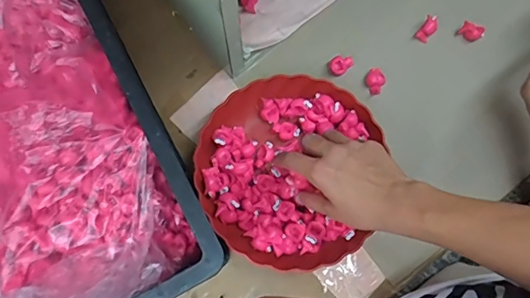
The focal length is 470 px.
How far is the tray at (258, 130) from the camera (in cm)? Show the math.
Endpoints: (285, 74), (285, 270)
Actual size ≈ 25.4 cm
Apparent size = 270 − 74 = 196 px
Depth = focal length × actual size / apparent size = 470 × 25.4 / 196 = 60.9 cm
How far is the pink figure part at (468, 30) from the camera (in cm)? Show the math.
Endpoints: (461, 26), (482, 37)
Actual size ≈ 3.3 cm
Apparent size = √((482 − 461)² + (37 − 26)²) = 24 px
Depth = focal length × actual size / apparent size = 470 × 3.3 / 24 = 64.6 cm
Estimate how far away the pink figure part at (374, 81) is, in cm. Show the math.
Endpoints: (375, 67), (375, 95)
Actual size ≈ 3.9 cm
Apparent size = 95 − 67 = 28 px
Depth = focal length × actual size / apparent size = 470 × 3.9 / 28 = 65.5 cm
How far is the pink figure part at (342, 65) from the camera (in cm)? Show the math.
Endpoints: (327, 64), (353, 64)
Actual size ≈ 3.7 cm
Apparent size = 353 − 327 = 26 px
Depth = focal length × actual size / apparent size = 470 × 3.7 / 26 = 66.9 cm
